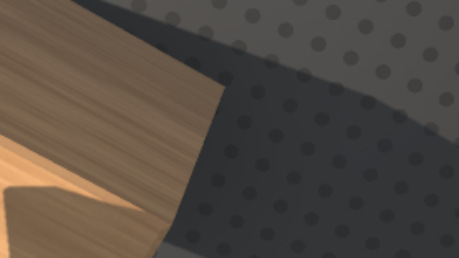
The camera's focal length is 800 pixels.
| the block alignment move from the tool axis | 2.8cm to the left, then 0.7cm up. |
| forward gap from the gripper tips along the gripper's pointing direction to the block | 1.2cm. |
